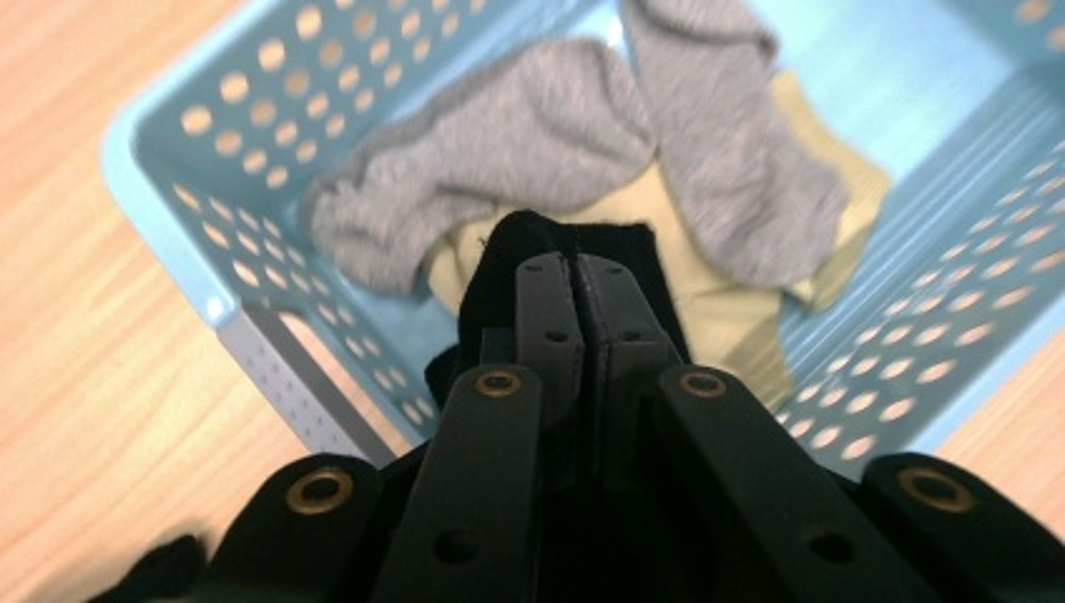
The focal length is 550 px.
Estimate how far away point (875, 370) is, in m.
0.172
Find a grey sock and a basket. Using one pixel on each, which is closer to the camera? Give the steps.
Grey sock: at (759, 197), depth ≈ 20.3 cm
Basket: at (933, 76), depth ≈ 22.7 cm
Depths: 20.3 < 22.7
Closer: grey sock
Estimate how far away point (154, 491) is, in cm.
22.2
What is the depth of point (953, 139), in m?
0.224
